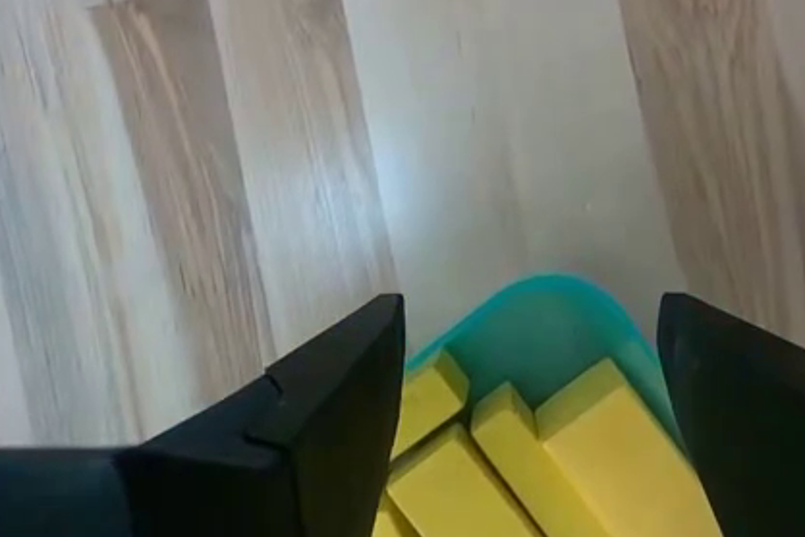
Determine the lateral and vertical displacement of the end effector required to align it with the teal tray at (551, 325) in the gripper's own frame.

1.4cm to the right / 4.7cm down.

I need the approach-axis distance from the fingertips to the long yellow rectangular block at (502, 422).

4.9cm.

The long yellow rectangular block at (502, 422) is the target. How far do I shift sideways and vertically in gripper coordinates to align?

0.3cm to the left / 6.0cm down.

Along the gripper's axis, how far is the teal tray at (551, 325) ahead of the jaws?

8.1cm.

